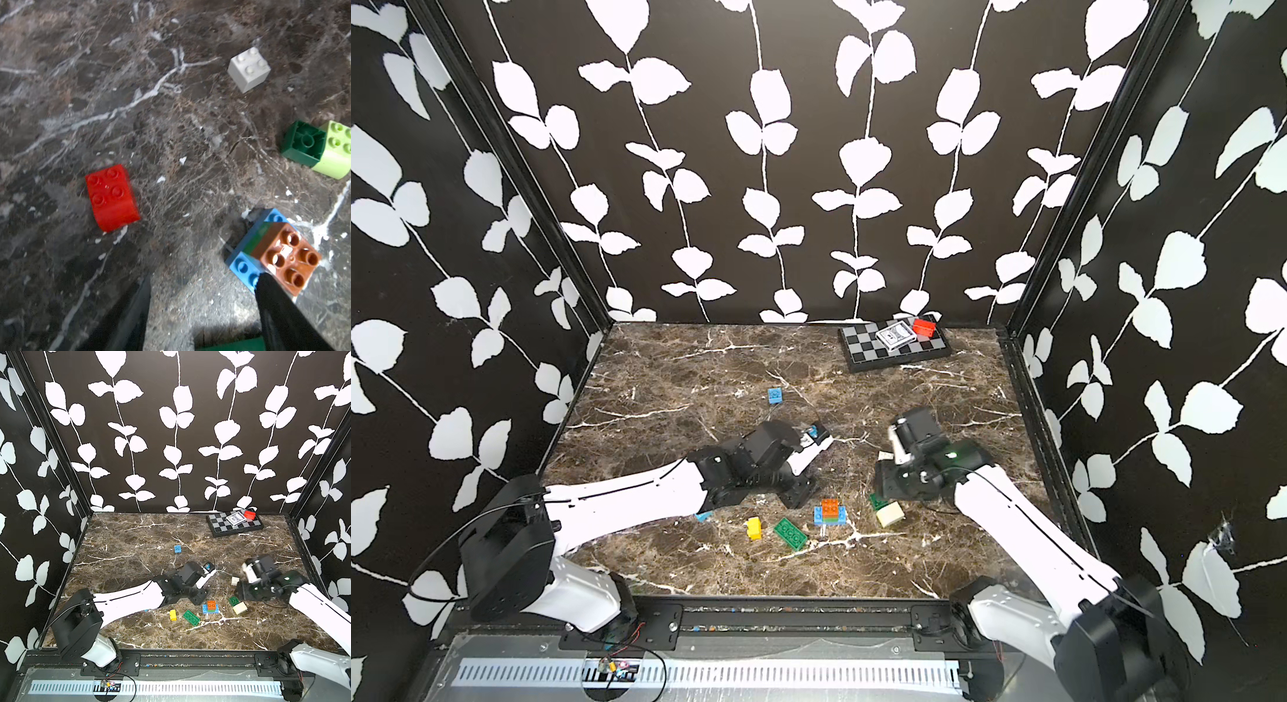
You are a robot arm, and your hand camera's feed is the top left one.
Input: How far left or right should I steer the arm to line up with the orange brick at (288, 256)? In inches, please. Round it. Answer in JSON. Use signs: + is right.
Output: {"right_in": 2}
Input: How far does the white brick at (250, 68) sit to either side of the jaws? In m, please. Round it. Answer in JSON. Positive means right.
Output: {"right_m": 0.05}
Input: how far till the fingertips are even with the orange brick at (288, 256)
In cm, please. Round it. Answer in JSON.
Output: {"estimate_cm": 3}
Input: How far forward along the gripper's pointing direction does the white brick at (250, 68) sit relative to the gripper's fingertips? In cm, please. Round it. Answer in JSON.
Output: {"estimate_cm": 17}
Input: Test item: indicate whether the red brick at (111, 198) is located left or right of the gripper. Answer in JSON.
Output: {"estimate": "left"}
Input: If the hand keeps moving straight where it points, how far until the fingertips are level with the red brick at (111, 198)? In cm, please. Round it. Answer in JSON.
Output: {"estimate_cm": 8}
